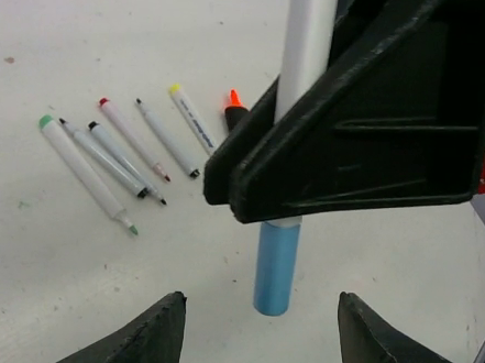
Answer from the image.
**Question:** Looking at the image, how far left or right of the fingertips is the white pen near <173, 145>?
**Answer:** 3.8 inches to the left

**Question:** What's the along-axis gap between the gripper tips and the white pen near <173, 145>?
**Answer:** around 9.2 inches

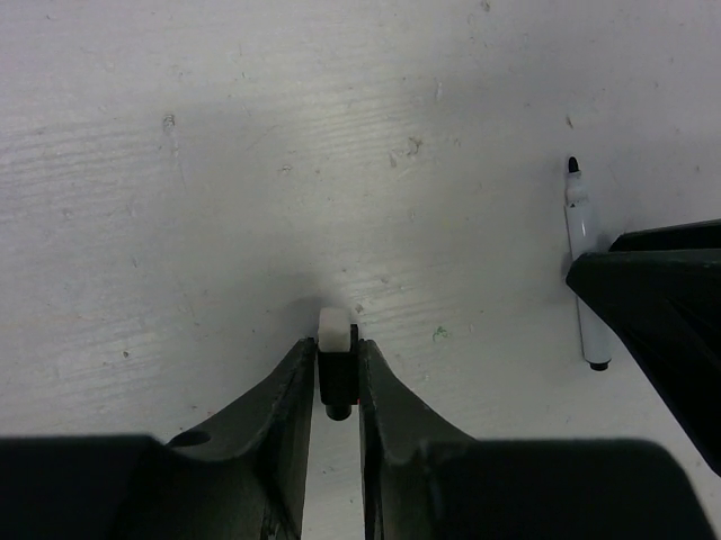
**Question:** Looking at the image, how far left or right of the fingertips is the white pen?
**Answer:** 3.6 inches to the right

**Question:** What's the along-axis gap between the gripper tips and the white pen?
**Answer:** around 1.8 inches

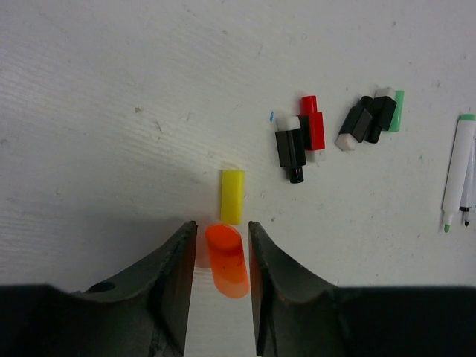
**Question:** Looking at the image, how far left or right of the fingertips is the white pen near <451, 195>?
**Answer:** 8.0 inches to the right

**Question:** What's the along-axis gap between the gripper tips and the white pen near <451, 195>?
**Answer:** around 3.4 inches

